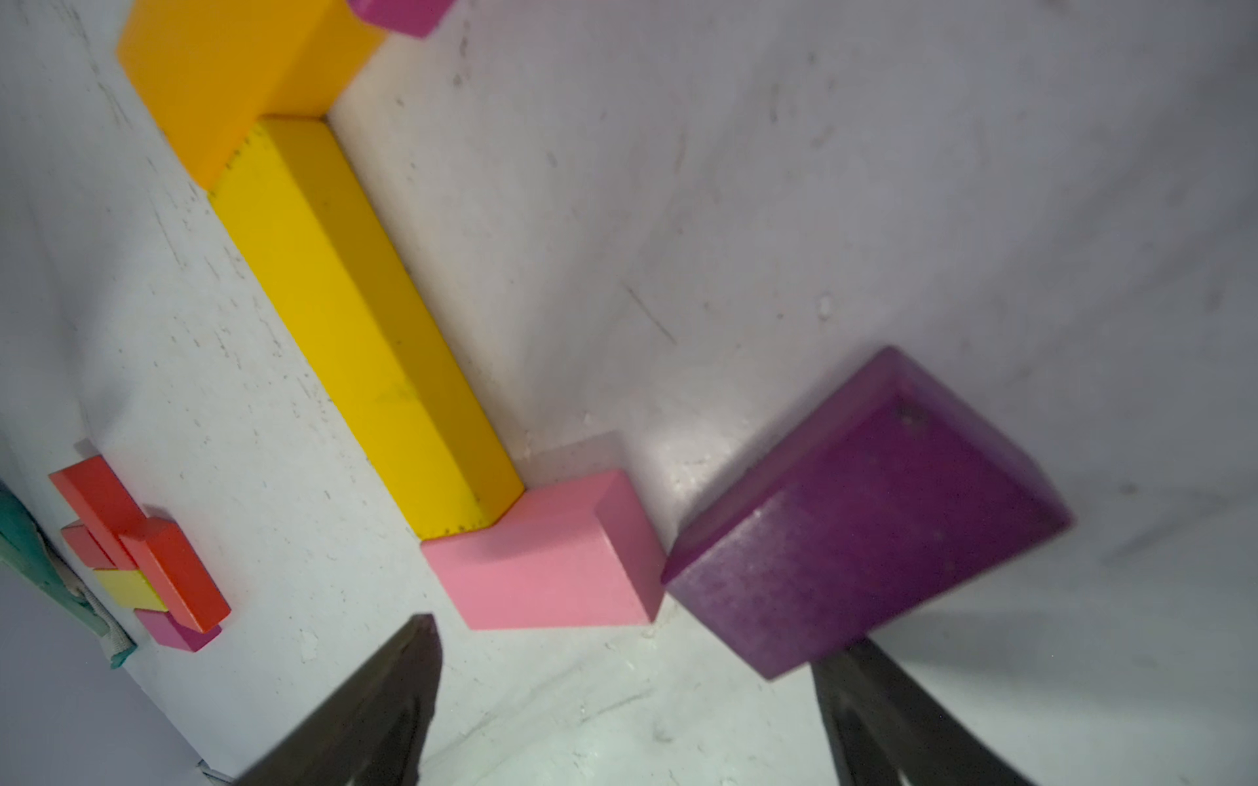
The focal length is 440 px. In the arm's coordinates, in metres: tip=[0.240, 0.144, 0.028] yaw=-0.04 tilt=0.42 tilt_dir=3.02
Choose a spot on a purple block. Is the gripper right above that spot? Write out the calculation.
Purple block: pixel (865, 517)
Spot straight below the gripper: (627, 627)
Error right in the image ~ 0.038 m
Error up in the image ~ 0.041 m
Image right, in the arm's axes = (cos(yaw), sin(yaw)) = (cos(-0.04), sin(-0.04)) = (0.999, -0.040)
Image up, in the arm's axes = (-sin(yaw), cos(yaw)) = (0.040, 0.999)
Move = error right * image right + error up * image up = 0.038 * (0.999, -0.040) + 0.041 * (0.040, 0.999) = (0.040, 0.039) m
Target = tip + move = (0.240, 0.144) + (0.040, 0.039) = (0.280, 0.183) m
Length of the move = sqrt(0.040**2 + 0.039**2) = 0.056 m
Lined up (within 0.02 m)? 0.056 >= 0.02, so no
